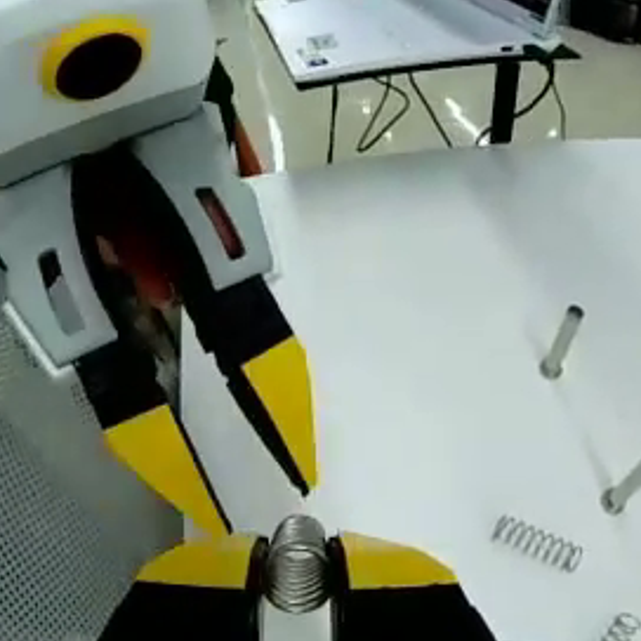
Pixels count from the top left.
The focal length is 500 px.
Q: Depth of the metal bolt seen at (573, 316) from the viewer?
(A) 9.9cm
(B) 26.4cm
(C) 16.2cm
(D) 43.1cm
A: B
